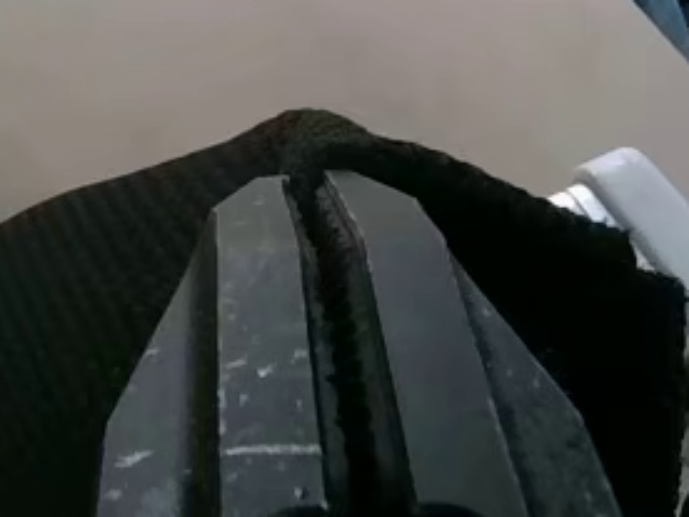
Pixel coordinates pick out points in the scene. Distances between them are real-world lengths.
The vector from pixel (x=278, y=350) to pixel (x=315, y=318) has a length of 0.6 cm.
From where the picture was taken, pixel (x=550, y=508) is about 6.5 cm away.
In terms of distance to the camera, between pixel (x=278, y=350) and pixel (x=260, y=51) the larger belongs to pixel (x=260, y=51).
